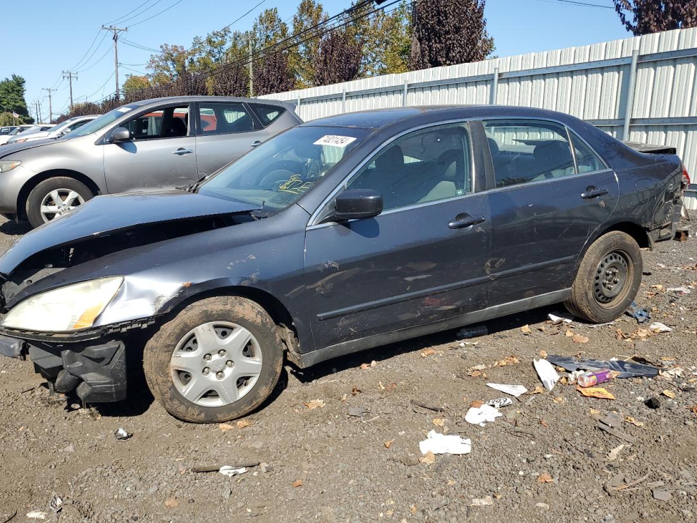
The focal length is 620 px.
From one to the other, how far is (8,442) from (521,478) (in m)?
2.70

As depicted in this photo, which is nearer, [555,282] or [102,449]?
[102,449]

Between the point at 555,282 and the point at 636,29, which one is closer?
the point at 555,282

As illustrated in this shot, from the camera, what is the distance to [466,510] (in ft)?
9.01

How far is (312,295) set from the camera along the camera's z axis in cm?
357

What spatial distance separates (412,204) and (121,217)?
1.81m

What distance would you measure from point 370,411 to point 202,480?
1.07m

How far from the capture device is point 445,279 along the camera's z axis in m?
4.00

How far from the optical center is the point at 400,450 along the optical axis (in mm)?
3223

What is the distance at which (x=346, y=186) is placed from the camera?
12.3 ft

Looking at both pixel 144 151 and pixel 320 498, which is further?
pixel 144 151

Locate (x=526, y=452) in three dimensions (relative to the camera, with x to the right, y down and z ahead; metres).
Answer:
(0.92, 0.99, 3.20)

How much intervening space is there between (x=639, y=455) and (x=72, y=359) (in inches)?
116

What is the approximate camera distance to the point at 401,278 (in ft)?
12.6

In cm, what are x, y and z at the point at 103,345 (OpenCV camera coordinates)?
(-126, 43, 316)

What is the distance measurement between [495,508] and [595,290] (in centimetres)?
260

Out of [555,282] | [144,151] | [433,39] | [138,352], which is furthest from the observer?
[433,39]

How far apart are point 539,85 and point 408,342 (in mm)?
8281

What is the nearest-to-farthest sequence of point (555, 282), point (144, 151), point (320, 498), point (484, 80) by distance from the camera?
point (320, 498)
point (555, 282)
point (144, 151)
point (484, 80)

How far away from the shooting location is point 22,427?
136 inches

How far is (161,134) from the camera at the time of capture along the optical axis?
27.7 feet

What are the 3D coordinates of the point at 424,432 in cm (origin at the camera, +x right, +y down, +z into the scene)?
(42, 94, 341)

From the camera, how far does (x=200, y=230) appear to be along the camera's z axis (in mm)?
3637
